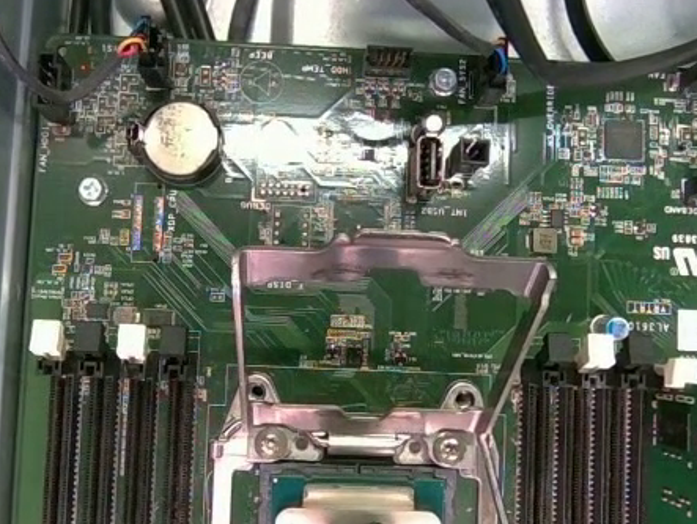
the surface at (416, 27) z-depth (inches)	7.7
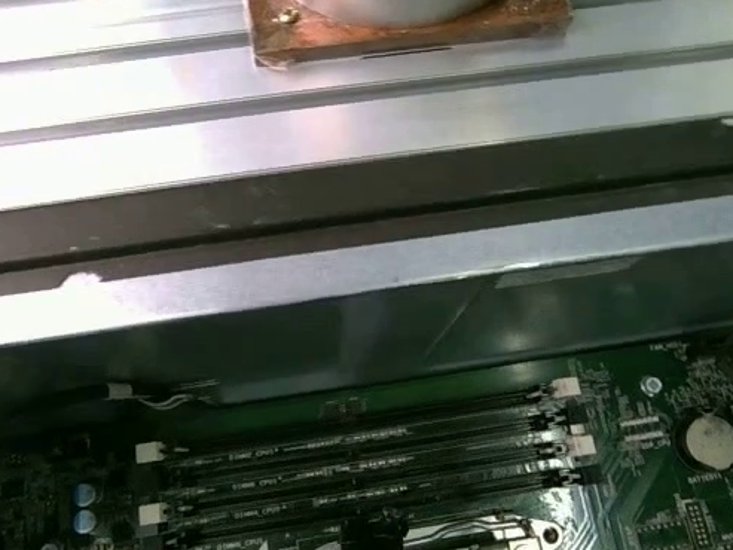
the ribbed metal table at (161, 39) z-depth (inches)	11.6
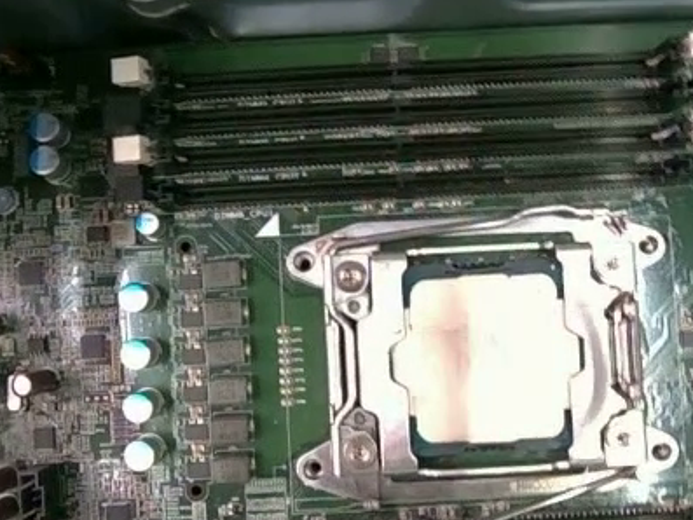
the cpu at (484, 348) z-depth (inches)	7.1
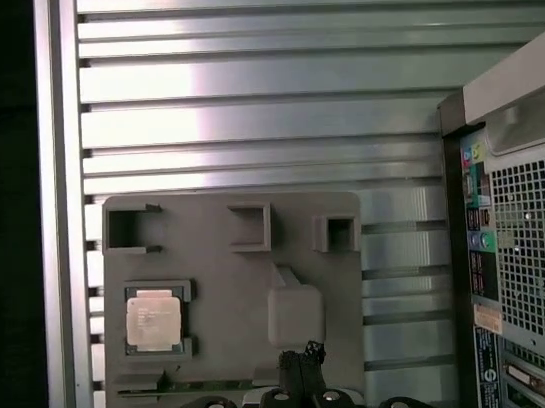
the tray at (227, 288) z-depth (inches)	13.2
